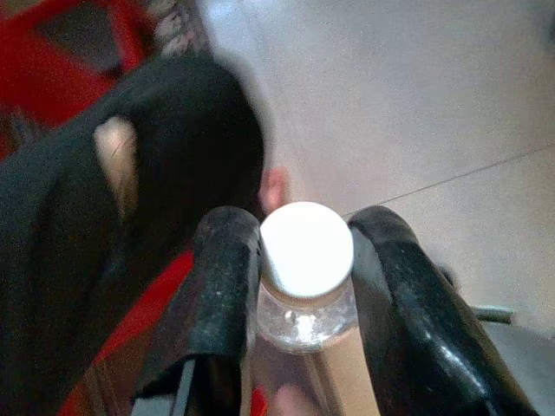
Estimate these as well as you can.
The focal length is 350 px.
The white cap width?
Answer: 2.3 cm
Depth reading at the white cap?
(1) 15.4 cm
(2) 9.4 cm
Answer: 2
